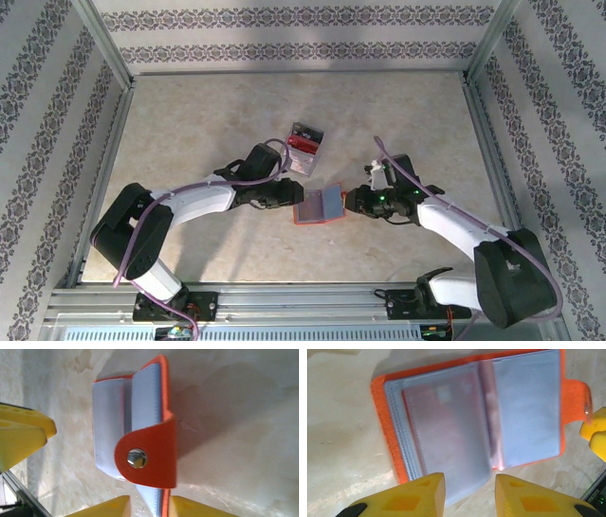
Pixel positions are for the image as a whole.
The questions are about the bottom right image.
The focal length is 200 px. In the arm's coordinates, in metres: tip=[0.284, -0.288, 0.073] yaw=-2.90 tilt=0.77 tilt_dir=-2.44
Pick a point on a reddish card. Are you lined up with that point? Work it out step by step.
Reddish card: at (446, 433)
Where the gripper would land if lowered straight down: (422, 455)
Offset right in the image ~ 0.017 m
Offset up in the image ~ 0.011 m
Image right, in the arm's axes = (cos(yaw), sin(yaw)) = (cos(-2.90), sin(-2.90)) = (-0.971, -0.239)
Image up, in the arm's axes = (-sin(yaw), cos(yaw)) = (0.239, -0.971)
Move = offset right * image right + offset up * image up = 0.017 * (-0.971, -0.239) + 0.011 * (0.239, -0.971) = (-0.014, -0.015) m
Goal = tip + move = (0.284, -0.288) + (-0.014, -0.015) = (0.270, -0.303) m
Length of the move = sqrt((-0.014)**2 + (-0.015)**2) = 0.021 m
Lined up (within 0.02 m)? 0.021 >= 0.02, so no
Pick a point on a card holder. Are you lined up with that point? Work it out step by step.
Card holder: at (523, 402)
Where the gripper would land if lowered straight down: (422, 455)
Offset right in the image ~ 0.078 m
Offset up in the image ~ 0.030 m
Image right, in the arm's axes = (cos(yaw), sin(yaw)) = (cos(-2.90), sin(-2.90)) = (-0.971, -0.239)
Image up, in the arm's axes = (-sin(yaw), cos(yaw)) = (0.239, -0.971)
Move = offset right * image right + offset up * image up = 0.078 * (-0.971, -0.239) + 0.030 * (0.239, -0.971) = (-0.069, -0.048) m
Goal = tip + move = (0.284, -0.288) + (-0.069, -0.048) = (0.215, -0.336) m
Length of the move = sqrt((-0.069)**2 + (-0.048)**2) = 0.084 m
Lined up (within 0.02 m)? 0.084 >= 0.02, so no
